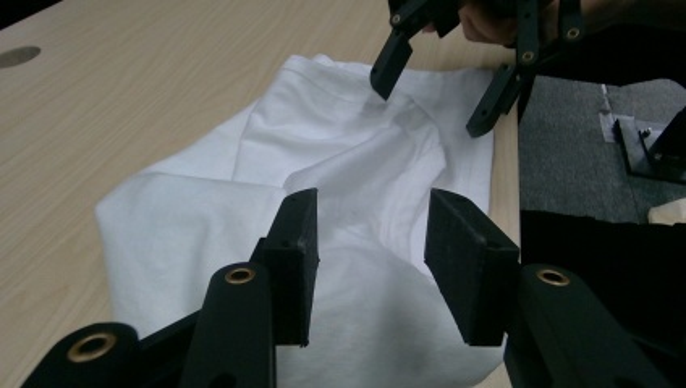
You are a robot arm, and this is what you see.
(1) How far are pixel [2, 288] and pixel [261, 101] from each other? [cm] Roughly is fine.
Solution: 20 centimeters
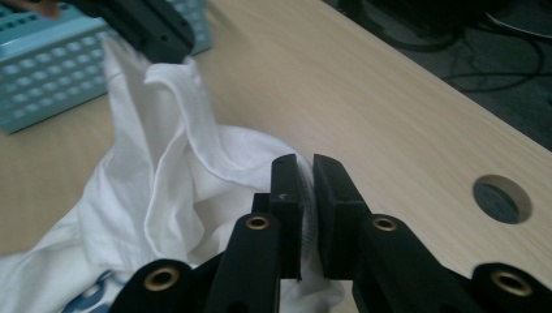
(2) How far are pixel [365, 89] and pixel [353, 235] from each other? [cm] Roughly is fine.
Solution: 30 centimeters
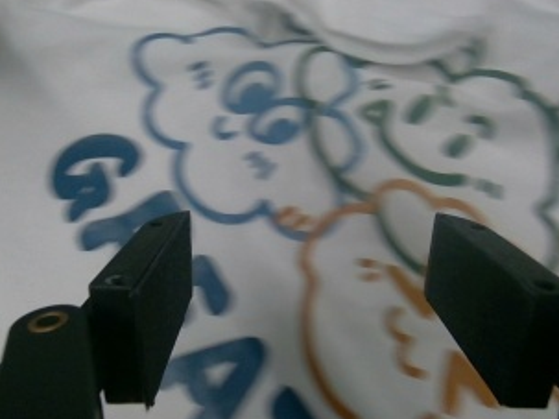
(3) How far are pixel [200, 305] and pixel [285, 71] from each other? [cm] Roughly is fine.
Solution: 10 centimeters
